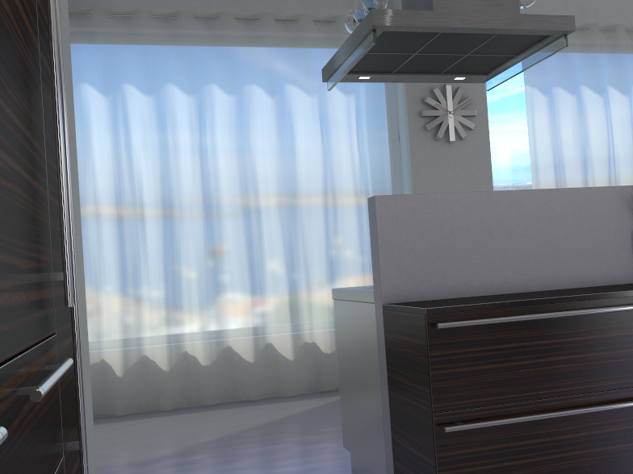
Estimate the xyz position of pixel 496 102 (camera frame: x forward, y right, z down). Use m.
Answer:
(6.57, 1.67, -1.24)

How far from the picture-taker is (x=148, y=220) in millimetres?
5609

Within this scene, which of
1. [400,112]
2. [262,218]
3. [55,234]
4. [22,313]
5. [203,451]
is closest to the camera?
[22,313]

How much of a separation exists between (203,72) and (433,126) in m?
1.94

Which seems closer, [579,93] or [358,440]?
[358,440]

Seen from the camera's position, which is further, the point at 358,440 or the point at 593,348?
the point at 358,440

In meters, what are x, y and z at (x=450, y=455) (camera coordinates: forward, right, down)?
(2.44, 0.46, 0.76)

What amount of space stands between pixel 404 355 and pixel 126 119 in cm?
372

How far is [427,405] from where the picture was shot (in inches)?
97.6

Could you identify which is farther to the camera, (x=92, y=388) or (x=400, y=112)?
(x=400, y=112)

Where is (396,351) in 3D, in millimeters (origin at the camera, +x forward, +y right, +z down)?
(2775, 311, 446)

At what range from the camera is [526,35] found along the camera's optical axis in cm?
334

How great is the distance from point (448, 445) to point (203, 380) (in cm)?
344

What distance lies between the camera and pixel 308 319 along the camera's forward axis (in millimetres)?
5855

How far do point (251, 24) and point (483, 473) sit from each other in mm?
4434

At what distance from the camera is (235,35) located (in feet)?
19.1

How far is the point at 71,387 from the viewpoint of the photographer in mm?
2040

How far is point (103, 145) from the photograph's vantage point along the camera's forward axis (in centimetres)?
554

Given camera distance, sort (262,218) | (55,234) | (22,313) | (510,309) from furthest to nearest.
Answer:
(262,218)
(510,309)
(55,234)
(22,313)

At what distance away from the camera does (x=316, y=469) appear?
11.8 ft

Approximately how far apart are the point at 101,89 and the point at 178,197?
3.23 feet

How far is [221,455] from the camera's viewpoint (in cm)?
405

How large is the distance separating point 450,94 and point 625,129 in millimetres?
1838
